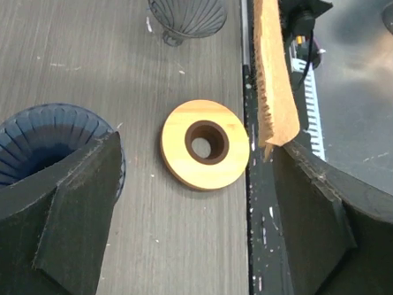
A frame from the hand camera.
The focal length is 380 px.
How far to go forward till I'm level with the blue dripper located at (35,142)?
7.9 centimeters

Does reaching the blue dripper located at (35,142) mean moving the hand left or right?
left

